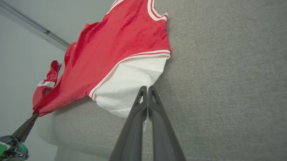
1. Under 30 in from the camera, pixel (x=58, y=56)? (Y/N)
N
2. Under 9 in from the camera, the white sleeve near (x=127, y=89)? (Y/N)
Y
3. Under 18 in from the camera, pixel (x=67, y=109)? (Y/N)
Y
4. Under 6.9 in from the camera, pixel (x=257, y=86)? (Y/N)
Y
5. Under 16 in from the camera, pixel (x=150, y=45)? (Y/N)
Y
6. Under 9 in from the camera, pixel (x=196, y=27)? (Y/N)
Y
